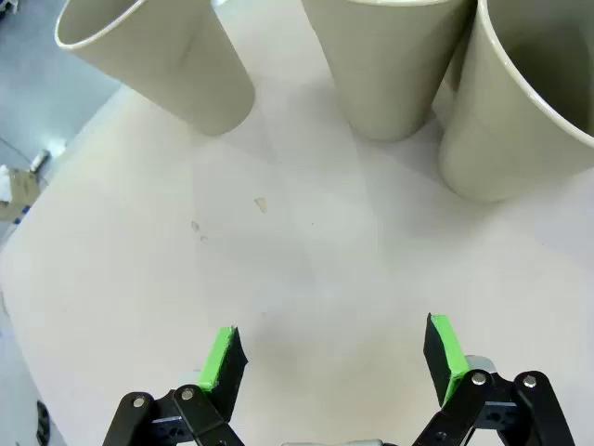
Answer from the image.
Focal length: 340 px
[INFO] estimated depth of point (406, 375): 22.3 cm
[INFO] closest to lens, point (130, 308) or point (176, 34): Point (176, 34)
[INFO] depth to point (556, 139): 8.5 cm
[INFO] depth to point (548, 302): 20.6 cm
